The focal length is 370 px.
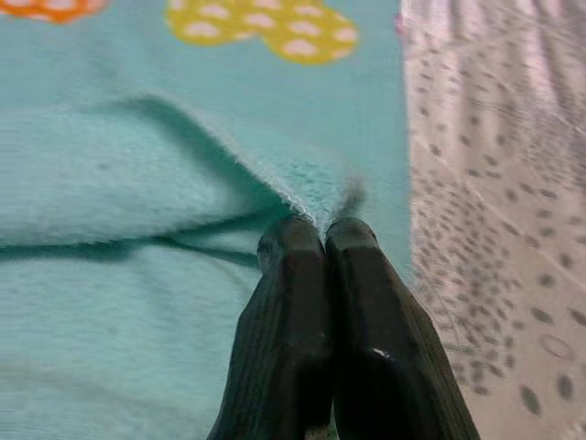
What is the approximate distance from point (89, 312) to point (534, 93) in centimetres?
27.3

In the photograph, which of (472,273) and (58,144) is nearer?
(58,144)

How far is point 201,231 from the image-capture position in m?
0.113

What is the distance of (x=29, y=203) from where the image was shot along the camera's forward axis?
106 millimetres

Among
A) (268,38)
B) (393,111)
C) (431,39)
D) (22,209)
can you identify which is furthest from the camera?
(431,39)

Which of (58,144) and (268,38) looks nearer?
(58,144)

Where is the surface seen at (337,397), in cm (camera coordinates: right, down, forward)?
(0.8, 3.2, 6.6)

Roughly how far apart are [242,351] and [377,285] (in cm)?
2.6

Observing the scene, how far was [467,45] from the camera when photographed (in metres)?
0.266

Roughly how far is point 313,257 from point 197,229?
0.050 meters

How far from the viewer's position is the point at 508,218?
169 millimetres

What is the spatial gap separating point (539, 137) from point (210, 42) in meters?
0.196

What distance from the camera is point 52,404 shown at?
3.40 inches

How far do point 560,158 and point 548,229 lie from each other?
0.191 ft

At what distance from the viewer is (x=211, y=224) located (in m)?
0.110

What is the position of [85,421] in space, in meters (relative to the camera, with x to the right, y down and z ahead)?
(-0.047, 0.045, 0.084)

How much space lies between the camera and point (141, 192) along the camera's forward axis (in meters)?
0.110

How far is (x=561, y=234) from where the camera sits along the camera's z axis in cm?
16.8

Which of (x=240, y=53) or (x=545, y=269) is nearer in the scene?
(x=545, y=269)

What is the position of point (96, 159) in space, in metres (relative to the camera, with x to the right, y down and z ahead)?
(-0.061, -0.018, 0.117)

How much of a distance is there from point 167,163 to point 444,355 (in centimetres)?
9.1

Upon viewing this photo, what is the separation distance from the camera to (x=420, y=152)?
0.616 feet

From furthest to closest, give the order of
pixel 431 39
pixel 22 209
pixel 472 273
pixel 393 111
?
1. pixel 431 39
2. pixel 393 111
3. pixel 472 273
4. pixel 22 209
